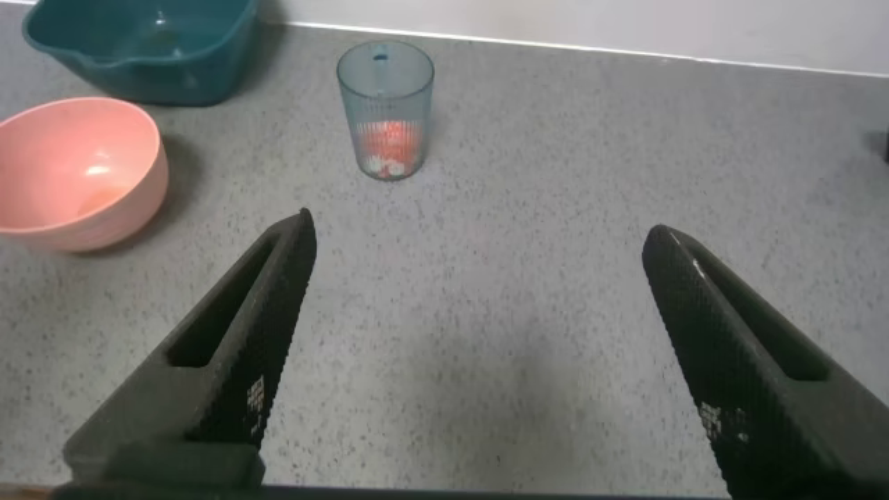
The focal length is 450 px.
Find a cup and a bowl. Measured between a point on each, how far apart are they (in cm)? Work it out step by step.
Cup: pixel (385, 107), depth: about 37.6 cm
Bowl: pixel (72, 170), depth: about 41.3 cm
Difference in the image plane: about 29.8 cm
Depth difference = 41.3 - 37.6 = 3.7 cm
Total distance = sqrt(difference in the image plane^2 + depth difference^2) = sqrt(29.8^2 + 3.7^2) = 30.0 cm
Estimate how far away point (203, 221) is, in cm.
42.0
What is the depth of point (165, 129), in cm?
48.3
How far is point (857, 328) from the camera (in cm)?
39.8
